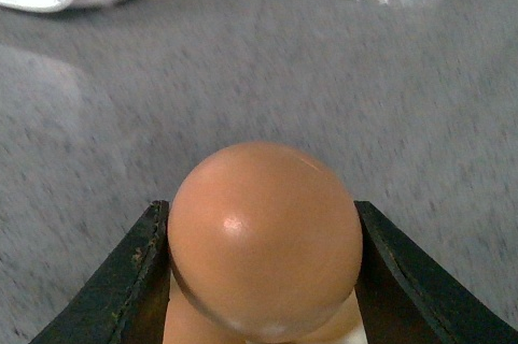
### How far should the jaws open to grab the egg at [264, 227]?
~4.0 cm

